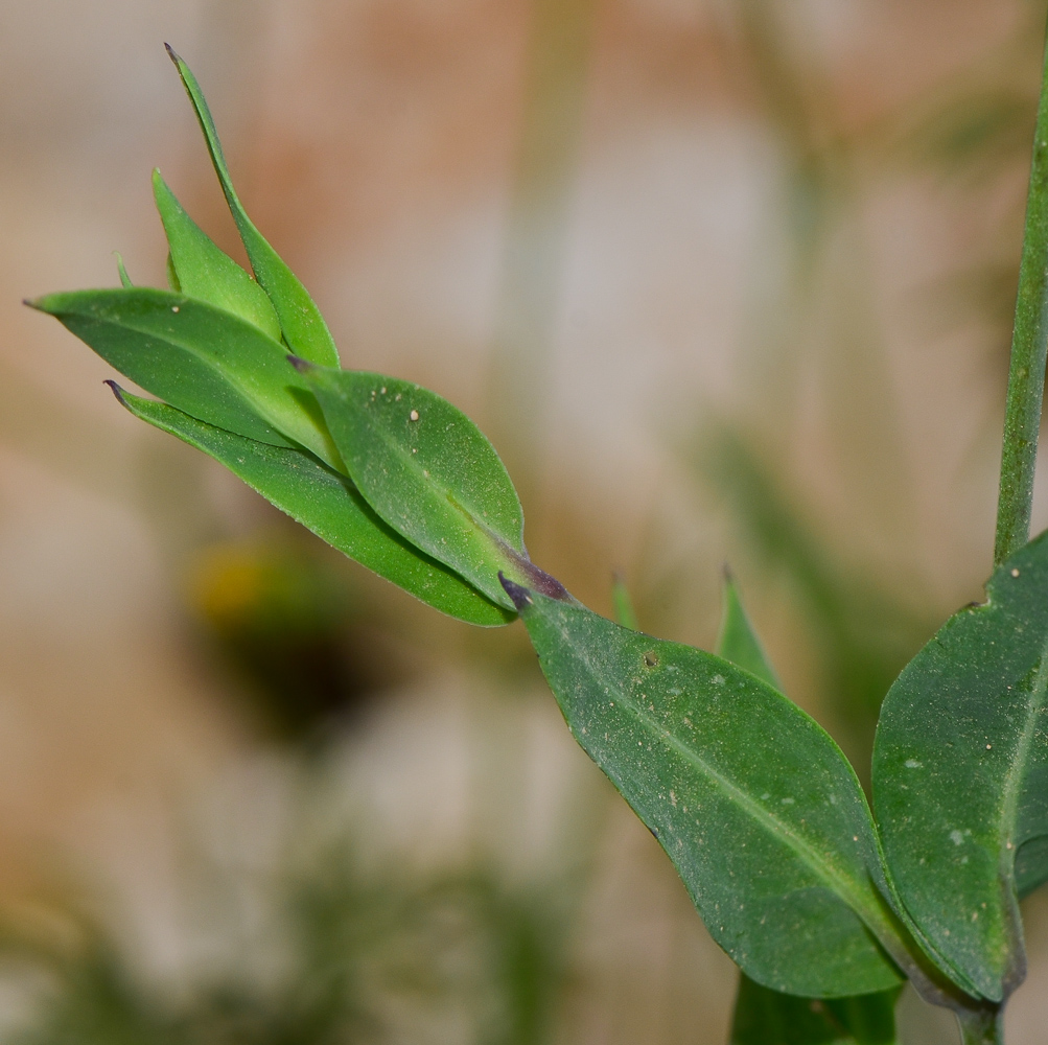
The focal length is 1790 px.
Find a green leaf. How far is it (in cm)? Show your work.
Pixel: (730, 797)
Edges: (507, 581), (888, 987)
Apparent size = sqrt((888 - 507)**2 + (987 - 581)**2) = 557 px
Physical size ~ 4.0 cm
Distance = focal length * physical size / apparent size = 1790 * 4.0 / 557 = 12.9 cm
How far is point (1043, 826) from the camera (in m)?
0.12
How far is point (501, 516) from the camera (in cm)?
13.3
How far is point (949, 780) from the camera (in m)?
0.12
